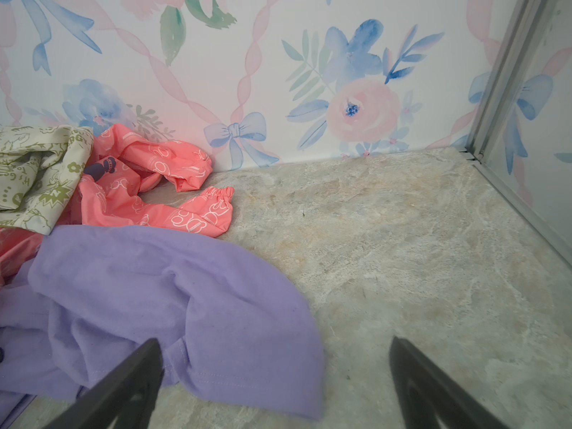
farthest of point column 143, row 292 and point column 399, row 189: point column 399, row 189
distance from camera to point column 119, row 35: 16.8 inches
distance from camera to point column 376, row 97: 18.9 inches
